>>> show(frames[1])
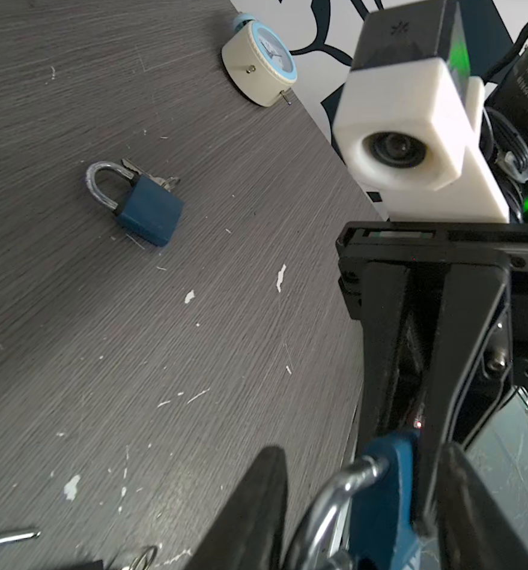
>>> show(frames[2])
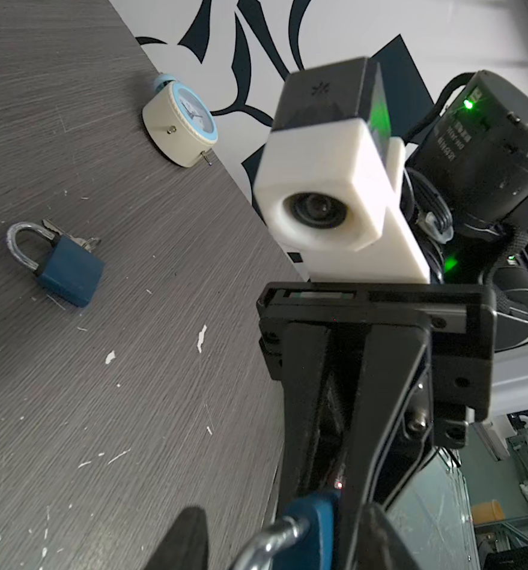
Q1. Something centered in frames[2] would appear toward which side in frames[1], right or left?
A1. right

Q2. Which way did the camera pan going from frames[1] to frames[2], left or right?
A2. right

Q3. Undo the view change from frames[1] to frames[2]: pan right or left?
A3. left

